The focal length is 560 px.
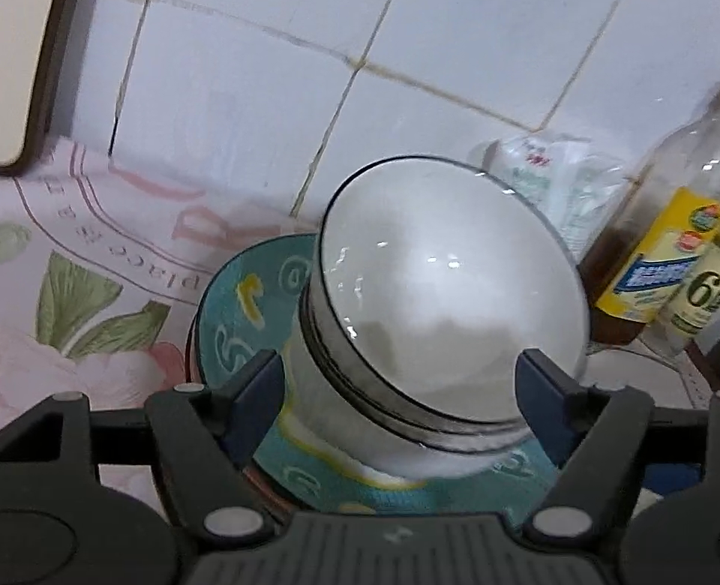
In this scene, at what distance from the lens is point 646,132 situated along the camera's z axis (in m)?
0.408

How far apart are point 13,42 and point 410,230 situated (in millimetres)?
269

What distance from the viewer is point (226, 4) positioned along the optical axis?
324 mm

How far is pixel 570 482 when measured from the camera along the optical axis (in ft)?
0.232

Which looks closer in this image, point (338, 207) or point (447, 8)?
point (338, 207)

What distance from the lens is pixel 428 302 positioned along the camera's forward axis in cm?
22.7

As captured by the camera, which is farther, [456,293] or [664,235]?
[664,235]

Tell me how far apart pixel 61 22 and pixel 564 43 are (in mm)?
344

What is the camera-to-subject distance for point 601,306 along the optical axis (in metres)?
0.452

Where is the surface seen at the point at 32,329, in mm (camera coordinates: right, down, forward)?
(-168, 23, 253)

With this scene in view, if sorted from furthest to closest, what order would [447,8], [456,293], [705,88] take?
[705,88] > [447,8] > [456,293]

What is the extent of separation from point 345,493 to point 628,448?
0.174 metres

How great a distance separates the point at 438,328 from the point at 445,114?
22.2 cm

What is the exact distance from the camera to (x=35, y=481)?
66mm

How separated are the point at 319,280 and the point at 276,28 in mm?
227

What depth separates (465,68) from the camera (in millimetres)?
367

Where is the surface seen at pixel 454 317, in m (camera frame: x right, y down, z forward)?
(0.038, 0.010, 0.228)

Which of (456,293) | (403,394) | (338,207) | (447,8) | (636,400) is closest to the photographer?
(636,400)

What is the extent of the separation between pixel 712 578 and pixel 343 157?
386 mm

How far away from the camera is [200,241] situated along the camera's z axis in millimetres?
361

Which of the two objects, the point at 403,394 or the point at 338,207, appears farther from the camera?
the point at 338,207

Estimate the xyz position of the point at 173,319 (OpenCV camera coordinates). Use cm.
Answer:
(-10.5, 1.7, 30.3)

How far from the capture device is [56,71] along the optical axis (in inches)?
12.57
